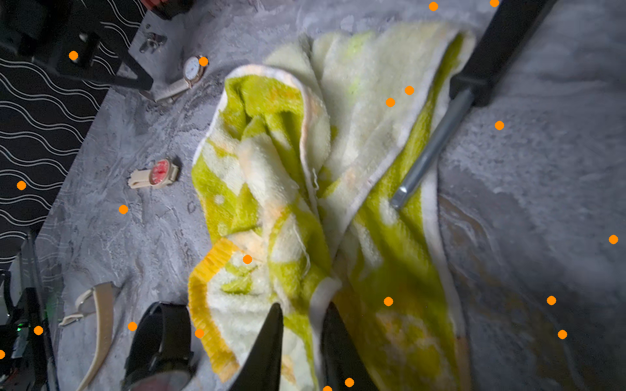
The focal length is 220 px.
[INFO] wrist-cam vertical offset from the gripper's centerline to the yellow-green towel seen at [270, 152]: Up by 46 millimetres.
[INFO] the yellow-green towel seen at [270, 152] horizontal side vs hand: Left.
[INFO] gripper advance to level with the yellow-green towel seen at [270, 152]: 73 millimetres.
